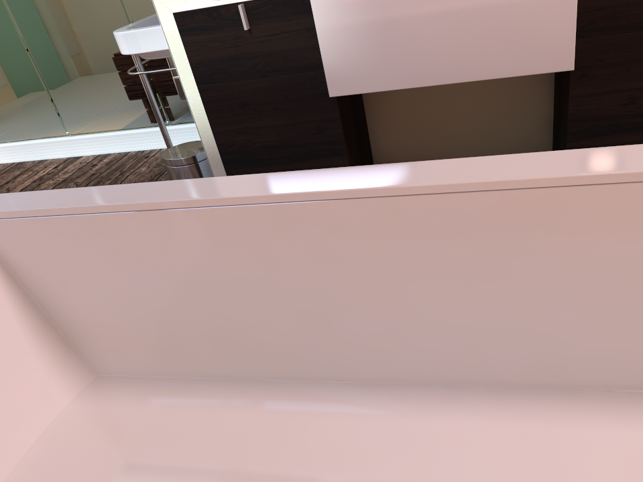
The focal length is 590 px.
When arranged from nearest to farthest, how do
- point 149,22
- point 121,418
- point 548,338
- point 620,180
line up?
point 620,180
point 548,338
point 121,418
point 149,22

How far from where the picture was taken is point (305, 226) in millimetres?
932

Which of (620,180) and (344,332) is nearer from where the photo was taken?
(620,180)

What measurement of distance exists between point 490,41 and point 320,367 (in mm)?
927

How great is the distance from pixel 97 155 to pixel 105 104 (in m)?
0.34

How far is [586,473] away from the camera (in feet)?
2.69

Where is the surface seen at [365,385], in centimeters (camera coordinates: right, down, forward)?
(8, 26, 105)

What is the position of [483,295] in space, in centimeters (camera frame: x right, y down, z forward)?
(26, 9, 93)

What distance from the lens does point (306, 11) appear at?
1616mm

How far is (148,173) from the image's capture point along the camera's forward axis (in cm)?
321

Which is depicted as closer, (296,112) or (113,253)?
(113,253)

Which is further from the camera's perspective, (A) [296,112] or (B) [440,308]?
(A) [296,112]

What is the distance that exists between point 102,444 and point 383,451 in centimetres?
50

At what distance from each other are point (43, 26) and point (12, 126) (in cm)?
73

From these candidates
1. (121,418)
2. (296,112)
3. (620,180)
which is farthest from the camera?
(296,112)

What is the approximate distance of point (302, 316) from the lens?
1036 millimetres

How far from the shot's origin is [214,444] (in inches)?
39.0

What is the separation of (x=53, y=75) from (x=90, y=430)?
2.96 m

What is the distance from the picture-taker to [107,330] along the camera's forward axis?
1.17 metres

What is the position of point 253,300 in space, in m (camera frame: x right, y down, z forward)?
(-0.12, 0.11, 1.04)

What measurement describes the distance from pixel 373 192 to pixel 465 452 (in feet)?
1.37

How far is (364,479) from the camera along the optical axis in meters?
0.88

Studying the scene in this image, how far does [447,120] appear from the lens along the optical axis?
6.80 ft
